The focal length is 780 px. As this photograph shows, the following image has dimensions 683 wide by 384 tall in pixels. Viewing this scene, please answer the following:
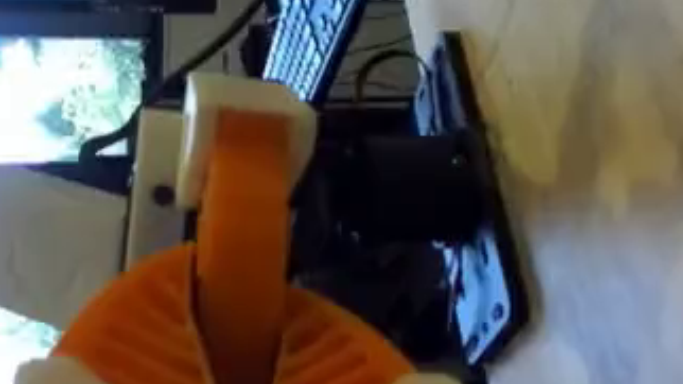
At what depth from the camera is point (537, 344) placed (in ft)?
1.262

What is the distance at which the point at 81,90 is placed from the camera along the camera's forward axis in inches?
105.02

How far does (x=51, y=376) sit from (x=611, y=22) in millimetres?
266

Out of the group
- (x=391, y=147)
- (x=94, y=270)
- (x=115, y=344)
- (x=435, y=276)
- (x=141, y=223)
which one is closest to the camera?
(x=115, y=344)

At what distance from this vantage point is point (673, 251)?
28.5 cm

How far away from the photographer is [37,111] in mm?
2620

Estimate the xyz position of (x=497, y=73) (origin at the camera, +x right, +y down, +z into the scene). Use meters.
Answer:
(0.083, -0.063, 0.441)

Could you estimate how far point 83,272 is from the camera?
289 mm

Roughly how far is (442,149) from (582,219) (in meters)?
0.122

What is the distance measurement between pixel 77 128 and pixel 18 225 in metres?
2.487

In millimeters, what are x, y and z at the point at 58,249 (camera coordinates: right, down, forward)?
(-111, 22, 292)

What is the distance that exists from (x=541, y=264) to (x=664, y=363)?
3.96 inches

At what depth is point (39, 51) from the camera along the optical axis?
104.04 inches

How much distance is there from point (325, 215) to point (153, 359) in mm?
290

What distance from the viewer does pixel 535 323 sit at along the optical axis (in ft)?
1.273

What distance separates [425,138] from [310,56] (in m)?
0.456

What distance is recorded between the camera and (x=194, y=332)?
0.559ft

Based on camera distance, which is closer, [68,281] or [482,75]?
[68,281]

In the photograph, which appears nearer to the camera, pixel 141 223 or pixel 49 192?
pixel 141 223

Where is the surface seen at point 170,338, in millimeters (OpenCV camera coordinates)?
(-38, 32, 167)

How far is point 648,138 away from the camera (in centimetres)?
30.4

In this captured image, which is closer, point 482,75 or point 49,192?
point 49,192

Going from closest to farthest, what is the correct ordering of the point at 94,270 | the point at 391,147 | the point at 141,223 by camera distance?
the point at 141,223 → the point at 94,270 → the point at 391,147
